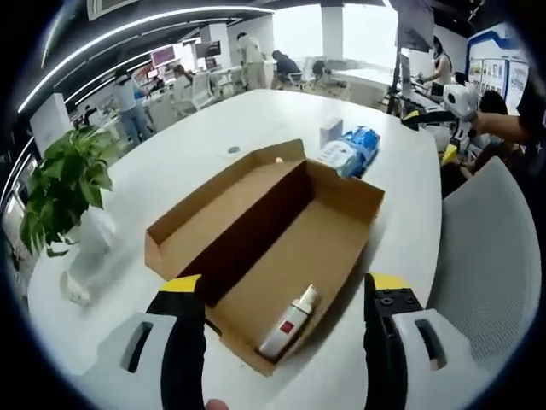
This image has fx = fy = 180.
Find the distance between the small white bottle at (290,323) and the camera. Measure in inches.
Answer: 7.4 in
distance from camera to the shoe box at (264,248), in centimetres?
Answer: 29.6 cm
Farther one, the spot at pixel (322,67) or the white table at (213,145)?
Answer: the spot at pixel (322,67)
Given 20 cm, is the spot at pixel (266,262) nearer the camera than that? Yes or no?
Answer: no
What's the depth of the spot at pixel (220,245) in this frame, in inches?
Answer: 8.7 in
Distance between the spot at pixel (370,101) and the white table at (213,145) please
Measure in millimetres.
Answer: 2479 mm
